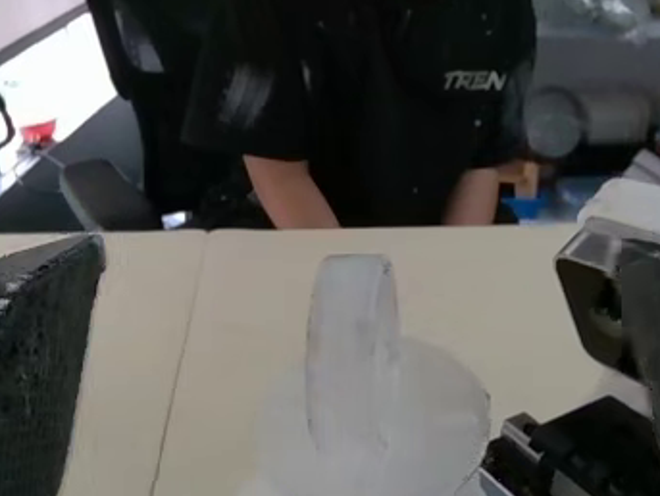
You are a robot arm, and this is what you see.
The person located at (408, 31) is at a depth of 86.2 cm.
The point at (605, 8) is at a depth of 147.3 cm.
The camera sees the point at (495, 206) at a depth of 98.7 cm.
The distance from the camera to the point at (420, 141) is 90.5 cm.
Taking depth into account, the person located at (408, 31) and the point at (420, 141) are 12.8 cm apart.
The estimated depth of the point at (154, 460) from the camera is 44.4 cm.
